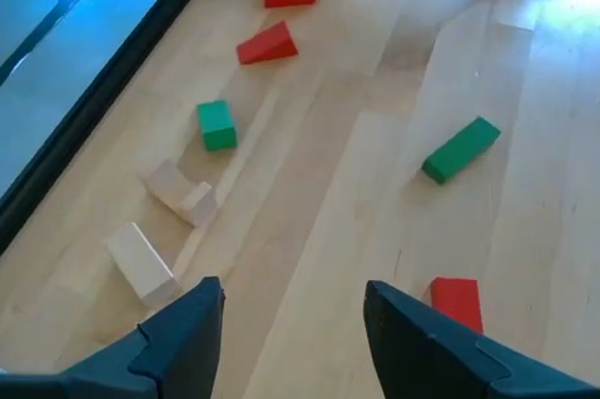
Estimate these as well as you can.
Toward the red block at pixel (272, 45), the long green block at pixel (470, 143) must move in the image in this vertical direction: up.
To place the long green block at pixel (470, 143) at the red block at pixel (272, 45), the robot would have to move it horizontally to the left in the image.
